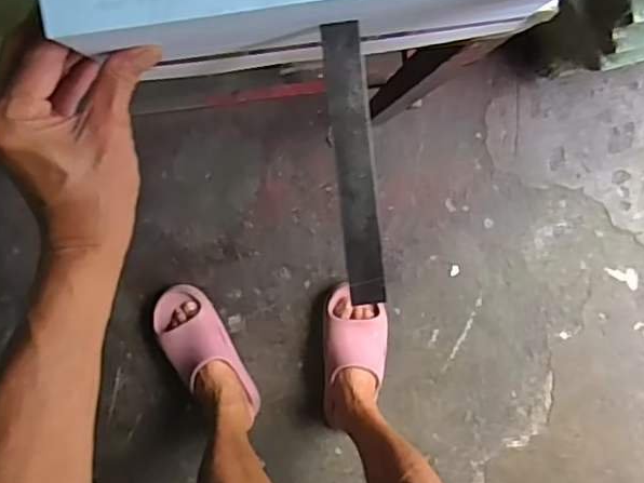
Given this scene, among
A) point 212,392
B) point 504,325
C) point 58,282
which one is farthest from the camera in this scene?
point 504,325

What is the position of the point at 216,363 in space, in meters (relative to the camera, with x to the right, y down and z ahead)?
(-0.190, 0.223, 1.154)

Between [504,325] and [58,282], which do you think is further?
[504,325]

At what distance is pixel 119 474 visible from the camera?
4.166 feet

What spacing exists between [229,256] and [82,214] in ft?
2.860

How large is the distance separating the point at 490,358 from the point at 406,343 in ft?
0.568

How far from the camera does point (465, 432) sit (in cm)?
127.9

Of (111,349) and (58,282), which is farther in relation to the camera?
(111,349)

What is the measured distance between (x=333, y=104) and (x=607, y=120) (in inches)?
40.26

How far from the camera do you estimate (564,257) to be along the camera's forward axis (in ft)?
4.112

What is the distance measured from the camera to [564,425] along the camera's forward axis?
1.295 meters

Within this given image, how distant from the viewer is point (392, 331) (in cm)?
123.6

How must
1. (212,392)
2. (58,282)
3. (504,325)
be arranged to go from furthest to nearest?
1. (504,325)
2. (212,392)
3. (58,282)

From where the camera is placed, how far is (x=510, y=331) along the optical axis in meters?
1.260

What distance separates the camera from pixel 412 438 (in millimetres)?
1265

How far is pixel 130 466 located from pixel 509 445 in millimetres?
771

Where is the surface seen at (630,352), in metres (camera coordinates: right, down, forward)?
(0.636, 0.230, 1.288)

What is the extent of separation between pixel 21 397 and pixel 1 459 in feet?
0.099

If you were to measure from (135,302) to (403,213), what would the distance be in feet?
1.766

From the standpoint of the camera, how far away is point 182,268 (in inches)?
47.89

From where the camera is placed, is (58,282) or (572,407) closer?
(58,282)

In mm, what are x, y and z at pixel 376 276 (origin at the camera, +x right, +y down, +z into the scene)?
(33, 21, 384)

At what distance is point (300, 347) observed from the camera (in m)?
1.249
